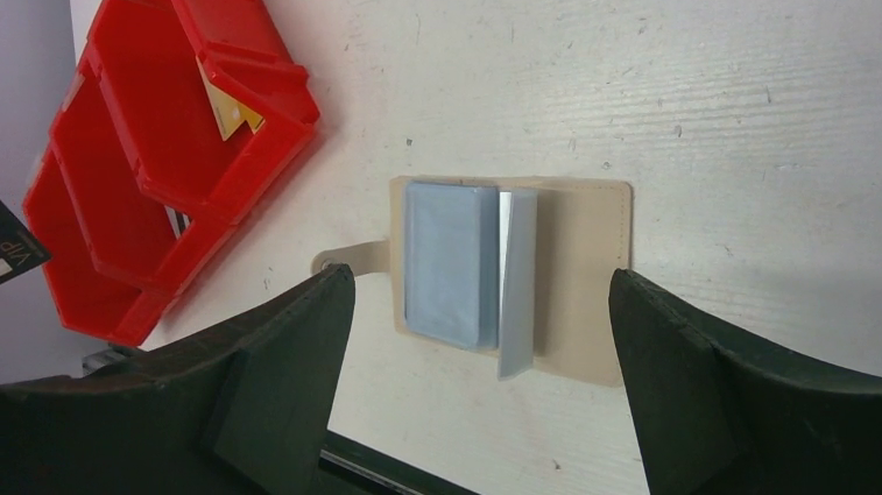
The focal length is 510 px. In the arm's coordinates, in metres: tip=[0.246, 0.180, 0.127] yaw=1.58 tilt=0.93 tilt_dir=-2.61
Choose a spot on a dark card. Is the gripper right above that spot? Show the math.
Dark card: pixel (26, 255)
Spot straight below the gripper: (620, 229)
Offset right in the picture ≈ -0.386 m
Offset up in the picture ≈ -0.034 m
Picture right, in the arm's axes = (cos(yaw), sin(yaw)) = (cos(1.58), sin(1.58)) = (-0.009, 1.000)
Picture up, in the arm's axes = (-sin(yaw), cos(yaw)) = (-1.000, -0.009)
Move = offset right × picture right + offset up × picture up = -0.386 × (-0.009, 1.000) + (-0.034) × (-1.000, -0.009) = (0.037, -0.386) m
Target = tip + move = (0.246, 0.180) + (0.037, -0.386) = (0.283, -0.206) m
Distance to move = √(0.037² + (-0.386)²) = 0.388 m
Lined up (within 0.02 m)? 0.388 ≥ 0.02, so no
